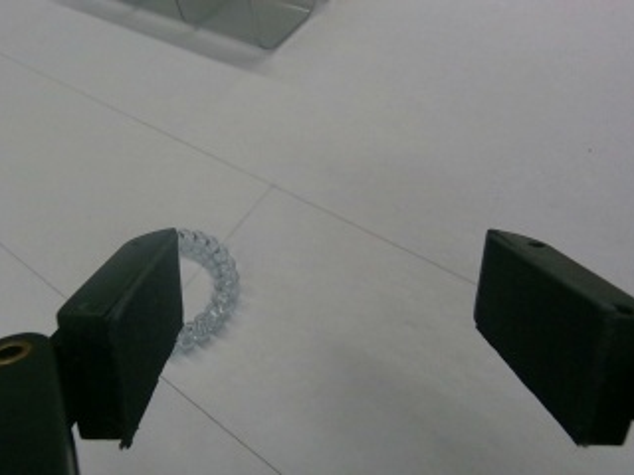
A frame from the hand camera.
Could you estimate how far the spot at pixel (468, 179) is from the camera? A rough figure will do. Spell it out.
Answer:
one hundred ninety-five millimetres
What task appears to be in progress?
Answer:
The open gripper appears to be positioned to pick up the clear ring-shaped object.
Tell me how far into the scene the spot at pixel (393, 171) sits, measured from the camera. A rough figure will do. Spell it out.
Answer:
one hundred ninety-nine millimetres
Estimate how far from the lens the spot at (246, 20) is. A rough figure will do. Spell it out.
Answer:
two hundred thirty-eight millimetres
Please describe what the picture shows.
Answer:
Two dark gripper fingers are held open above a white surface marked with thin lines, with a clear, coiled or beaded ring near the left finger and part of a transparent object at the top edge.
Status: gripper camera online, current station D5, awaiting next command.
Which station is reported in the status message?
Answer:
The reported station is D5.
